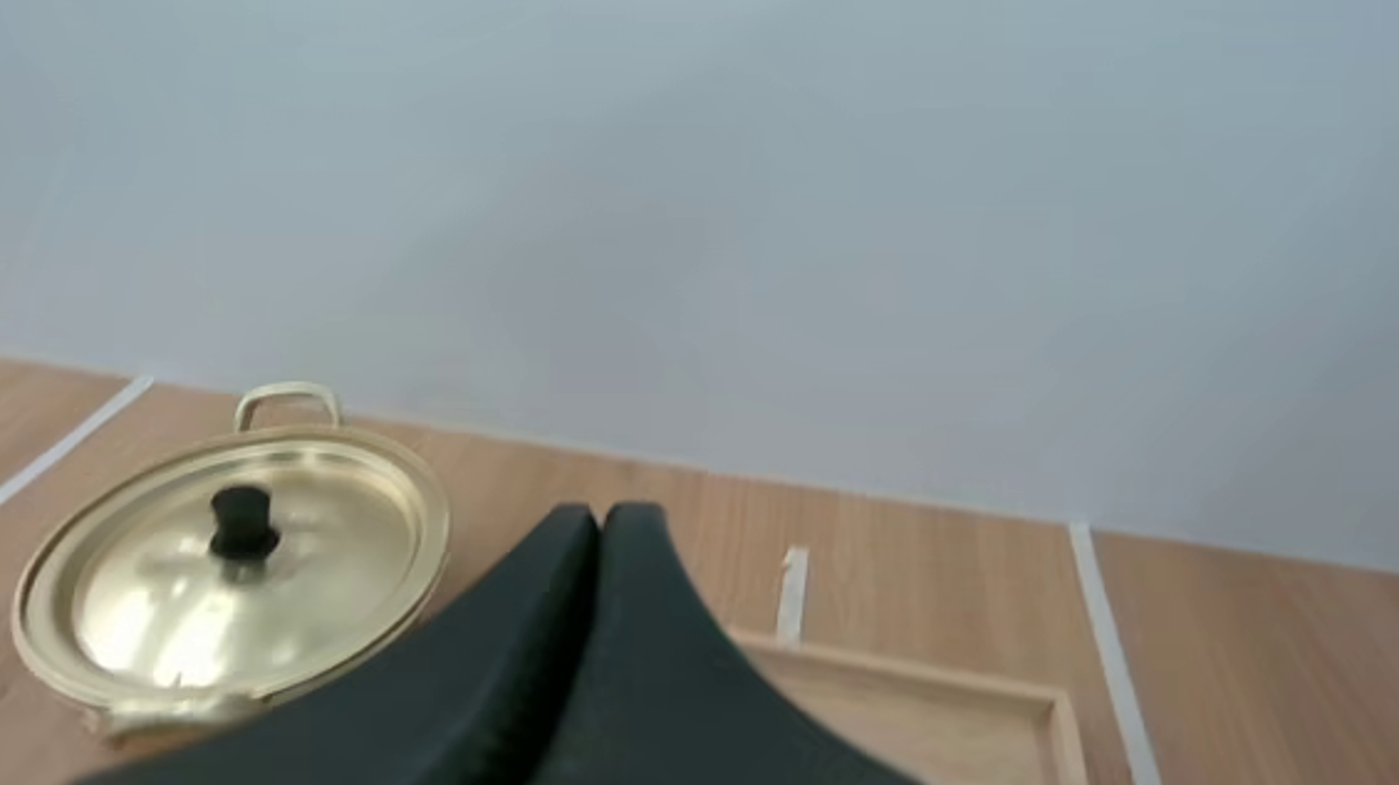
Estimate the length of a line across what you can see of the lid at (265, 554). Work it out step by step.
Physical size ≈ 16.8 cm
Edges: (66, 693), (410, 454)
Size in pixels = √((410 - 66)² + (693 - 454)²) = 419 px
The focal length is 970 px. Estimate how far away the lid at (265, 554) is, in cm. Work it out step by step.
Depth = focal length · physical size / size in pixels = 970 · 16.8 / 419 = 38.9 cm
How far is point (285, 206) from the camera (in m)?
0.57
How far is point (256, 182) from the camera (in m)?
0.57
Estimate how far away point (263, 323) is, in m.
0.61
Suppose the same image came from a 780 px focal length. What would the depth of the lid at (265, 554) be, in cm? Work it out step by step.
Depth = focal length · physical size / size in pixels = 780 · 16.8 / 419 = 31.3 cm
